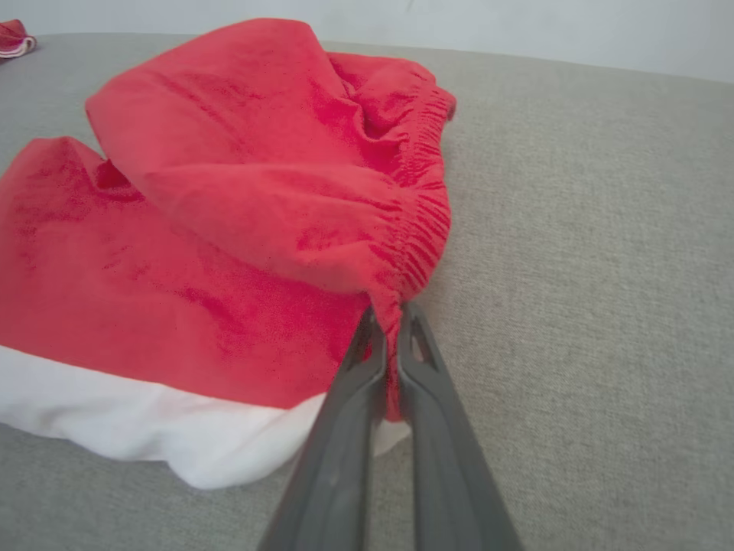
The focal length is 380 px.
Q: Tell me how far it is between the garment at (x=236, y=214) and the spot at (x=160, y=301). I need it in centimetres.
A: 7.0 centimetres
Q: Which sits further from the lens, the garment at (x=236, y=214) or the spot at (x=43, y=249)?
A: The spot at (x=43, y=249)
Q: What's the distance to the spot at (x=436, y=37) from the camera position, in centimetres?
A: 53.6 centimetres
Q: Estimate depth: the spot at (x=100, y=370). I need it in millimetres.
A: 169 millimetres
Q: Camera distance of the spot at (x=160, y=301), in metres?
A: 0.186 metres
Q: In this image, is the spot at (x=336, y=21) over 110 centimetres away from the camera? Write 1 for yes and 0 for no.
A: 0
